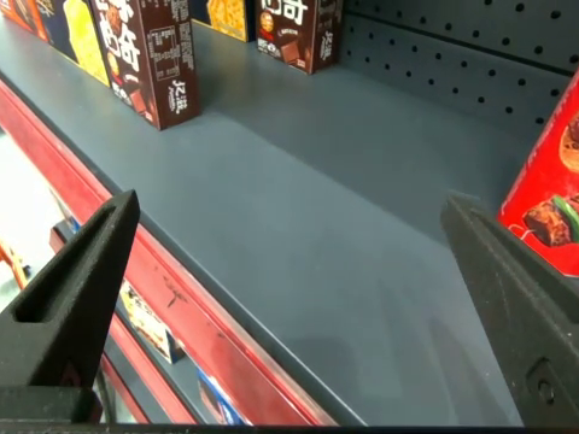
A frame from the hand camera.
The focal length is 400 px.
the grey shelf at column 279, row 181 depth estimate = 309 mm
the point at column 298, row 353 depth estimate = 210 mm
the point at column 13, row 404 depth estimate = 58 mm
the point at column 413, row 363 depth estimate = 207 mm
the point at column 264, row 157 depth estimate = 331 mm
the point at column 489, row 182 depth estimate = 312 mm
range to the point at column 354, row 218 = 281 mm
